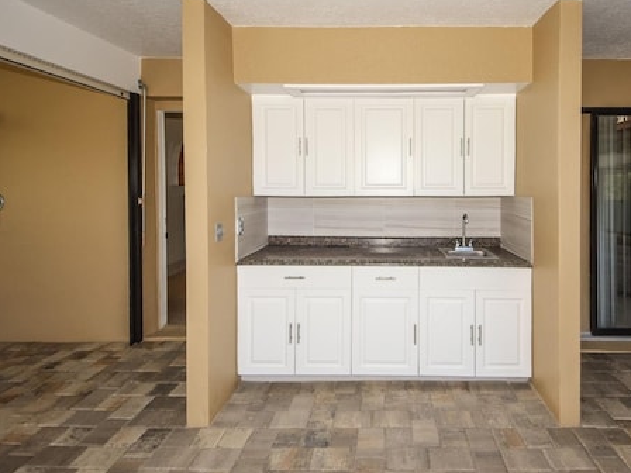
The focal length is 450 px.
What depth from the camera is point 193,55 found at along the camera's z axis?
2.65 metres

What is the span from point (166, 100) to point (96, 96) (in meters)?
0.60

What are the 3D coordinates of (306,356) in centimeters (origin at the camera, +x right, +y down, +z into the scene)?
(-5, 86, 331)

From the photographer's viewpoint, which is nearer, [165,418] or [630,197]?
[165,418]

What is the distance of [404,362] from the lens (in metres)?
3.23

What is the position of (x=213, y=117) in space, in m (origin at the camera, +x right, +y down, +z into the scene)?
(-0.61, -0.73, 2.79)

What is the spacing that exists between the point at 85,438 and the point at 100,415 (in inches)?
10.5

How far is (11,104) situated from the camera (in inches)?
171

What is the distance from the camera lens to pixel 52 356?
4.08 metres

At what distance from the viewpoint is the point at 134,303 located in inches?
171

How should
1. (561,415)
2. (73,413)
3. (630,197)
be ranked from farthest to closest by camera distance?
(630,197) > (73,413) > (561,415)

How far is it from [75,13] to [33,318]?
282 centimetres

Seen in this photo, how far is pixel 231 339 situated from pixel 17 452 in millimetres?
1257

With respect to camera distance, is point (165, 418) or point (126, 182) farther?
point (126, 182)

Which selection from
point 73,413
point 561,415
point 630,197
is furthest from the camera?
point 630,197

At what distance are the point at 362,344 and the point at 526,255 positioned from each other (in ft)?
4.43

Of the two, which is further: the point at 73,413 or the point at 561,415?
the point at 73,413

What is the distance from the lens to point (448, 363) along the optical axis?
3.18 metres

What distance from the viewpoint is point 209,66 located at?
271 centimetres

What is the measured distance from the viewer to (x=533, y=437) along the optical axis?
250cm

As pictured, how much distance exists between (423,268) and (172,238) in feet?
16.6

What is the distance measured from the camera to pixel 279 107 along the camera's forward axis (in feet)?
11.4

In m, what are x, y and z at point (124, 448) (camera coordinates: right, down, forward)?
(-1.03, 1.15, 2.63)
